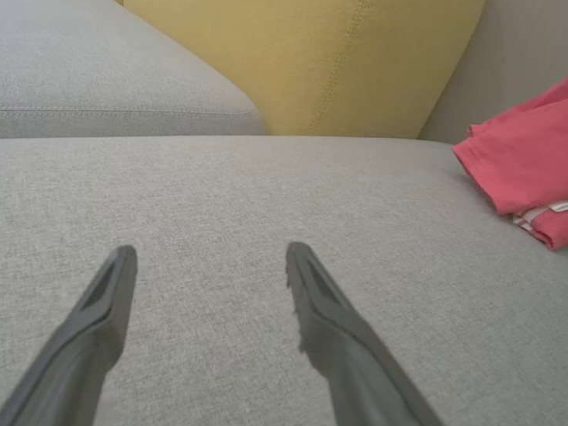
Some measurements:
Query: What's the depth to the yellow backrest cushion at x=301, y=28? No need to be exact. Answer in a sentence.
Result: From the lens, the yellow backrest cushion at x=301, y=28 is about 63 cm away.
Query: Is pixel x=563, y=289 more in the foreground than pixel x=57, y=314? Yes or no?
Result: No.
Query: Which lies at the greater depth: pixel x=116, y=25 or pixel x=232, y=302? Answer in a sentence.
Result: Looking at pixel x=116, y=25 and pixel x=232, y=302, the one further back is pixel x=116, y=25.
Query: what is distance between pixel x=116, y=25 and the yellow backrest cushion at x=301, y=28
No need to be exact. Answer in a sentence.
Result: Pixel x=116, y=25 and the yellow backrest cushion at x=301, y=28 are 39 cm apart.
